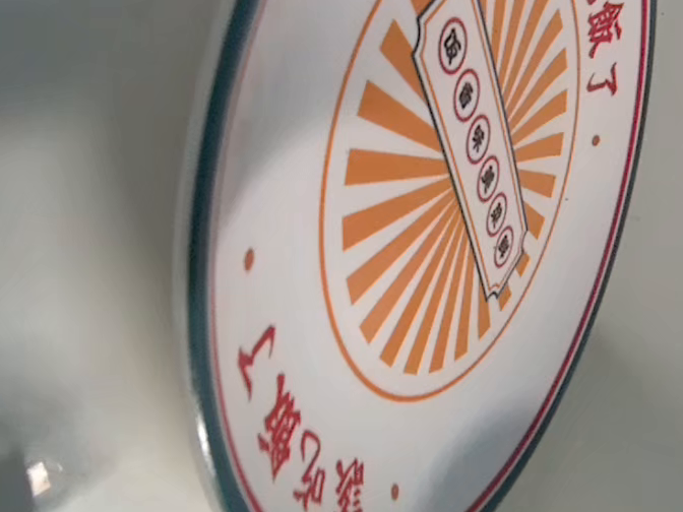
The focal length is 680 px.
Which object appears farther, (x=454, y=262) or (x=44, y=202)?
(x=454, y=262)

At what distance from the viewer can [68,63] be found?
0.087m

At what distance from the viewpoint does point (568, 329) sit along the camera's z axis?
0.217 m

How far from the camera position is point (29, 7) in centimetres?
8.1

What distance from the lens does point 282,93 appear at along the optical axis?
10.5 cm

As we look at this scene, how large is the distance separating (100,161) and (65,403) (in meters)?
0.033

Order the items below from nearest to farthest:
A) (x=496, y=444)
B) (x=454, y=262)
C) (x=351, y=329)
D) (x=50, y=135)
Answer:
(x=50, y=135) → (x=351, y=329) → (x=454, y=262) → (x=496, y=444)

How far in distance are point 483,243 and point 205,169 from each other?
10.2cm

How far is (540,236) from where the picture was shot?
0.640ft

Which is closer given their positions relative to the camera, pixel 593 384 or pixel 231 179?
pixel 231 179

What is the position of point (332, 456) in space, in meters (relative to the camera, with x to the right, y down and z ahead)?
(-0.001, 0.038, 0.143)

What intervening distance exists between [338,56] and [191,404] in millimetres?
57

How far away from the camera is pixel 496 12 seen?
15.1 cm

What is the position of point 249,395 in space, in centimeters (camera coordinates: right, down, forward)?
(-1.5, 2.1, 11.7)

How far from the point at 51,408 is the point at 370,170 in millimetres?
66

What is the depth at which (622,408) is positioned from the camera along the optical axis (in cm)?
23.6

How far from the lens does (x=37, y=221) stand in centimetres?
9.1

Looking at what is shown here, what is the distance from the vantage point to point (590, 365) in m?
0.243

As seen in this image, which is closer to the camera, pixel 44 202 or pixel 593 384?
pixel 44 202

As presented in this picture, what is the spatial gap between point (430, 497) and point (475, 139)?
85mm

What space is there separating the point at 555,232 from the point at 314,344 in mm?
99

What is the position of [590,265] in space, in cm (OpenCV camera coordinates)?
(8.1, 0.3, 21.7)

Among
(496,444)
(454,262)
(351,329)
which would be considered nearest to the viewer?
(351,329)
